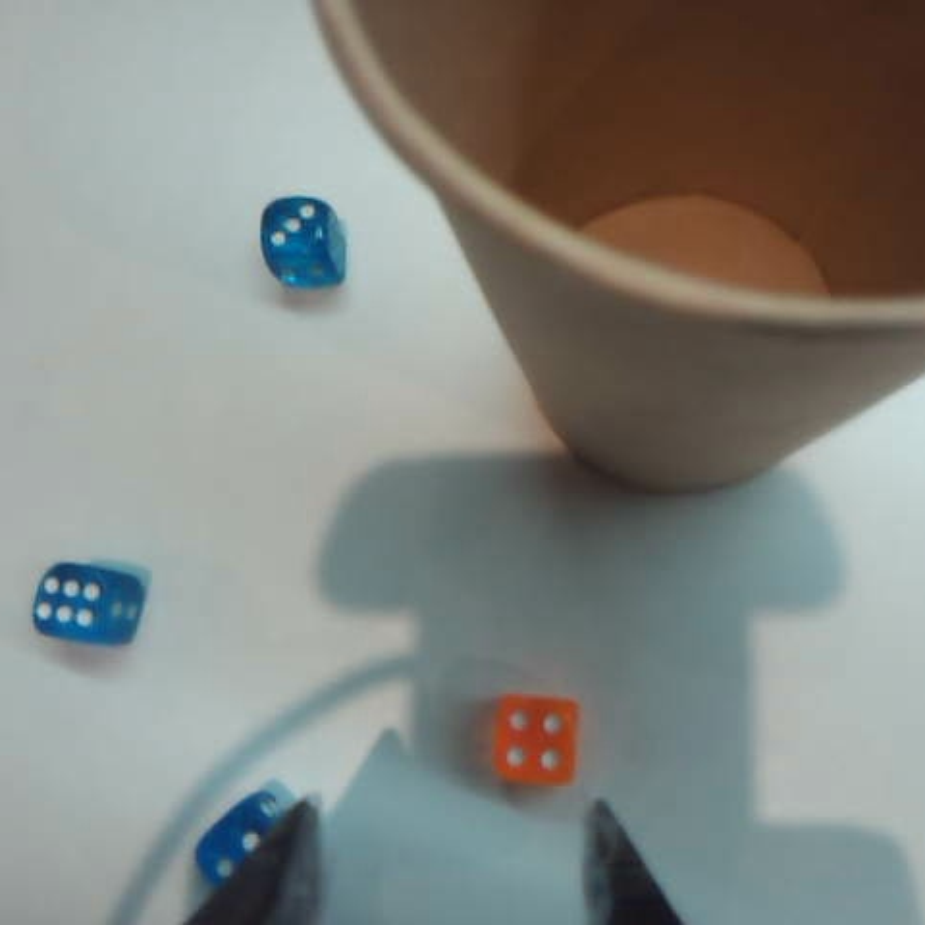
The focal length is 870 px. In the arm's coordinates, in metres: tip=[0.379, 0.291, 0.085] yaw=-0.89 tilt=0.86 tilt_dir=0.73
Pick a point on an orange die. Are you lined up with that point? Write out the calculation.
Orange die: at (536, 737)
Where the gripper would land if lowered straight down: (493, 783)
Offset right in the picture ~ 0.008 m
Offset up in the picture ~ 0.007 m
Picture right, in the arm's axes = (cos(yaw), sin(yaw)) = (cos(-0.89), sin(-0.89)) = (0.629, -0.777)
Picture up, in the arm's axes = (-sin(yaw), cos(yaw)) = (0.777, 0.629)
Move = offset right * picture right + offset up * picture up = 0.008 * (0.629, -0.777) + 0.007 * (0.777, 0.629) = (0.010, -0.002) m
New position = tip + move = (0.379, 0.291) + (0.010, -0.002) = (0.389, 0.289) m
Distance to move = sqrt(0.010**2 + (-0.002)**2) = 0.010 m
Lined up (within 0.02 m)? 0.010 < 0.02, so yes
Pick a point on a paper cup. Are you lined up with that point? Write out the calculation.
Paper cup: at (715, 253)
Where the gripper would land if lowered straight down: (493, 783)
Offset right in the picture ~ 0.036 m
Offset up in the picture ~ 0.086 m
Picture right, in the arm's axes = (cos(yaw), sin(yaw)) = (cos(-0.89), sin(-0.89)) = (0.629, -0.777)
Picture up, in the arm's axes = (-sin(yaw), cos(yaw)) = (0.777, 0.629)
Move = offset right * picture right + offset up * picture up = 0.036 * (0.629, -0.777) + 0.086 * (0.777, 0.629) = (0.089, 0.026) m
New position = tip + move = (0.379, 0.291) + (0.089, 0.026) = (0.468, 0.317) m
Distance to move = sqrt(0.089**2 + 0.026**2) = 0.093 m
Lined up (within 0.02 m)? 0.093 >= 0.02, so no
